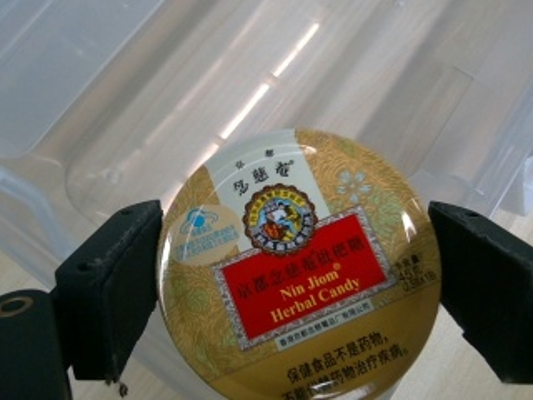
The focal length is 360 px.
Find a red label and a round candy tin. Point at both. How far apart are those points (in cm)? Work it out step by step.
Red label: at (283, 287), depth ≈ 8.0 cm
Round candy tin: at (298, 269), depth ≈ 8.1 cm
Gap across the image ≈ 0.5 cm
Depth gap = 8.1 - 8.0 = 0.1 cm
Total distance = √(gap across the image² + depth gap²) = √(0.5² + 0.1²) = 0.5 cm
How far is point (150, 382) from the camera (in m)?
0.192
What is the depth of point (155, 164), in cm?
21.8
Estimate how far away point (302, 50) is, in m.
0.236
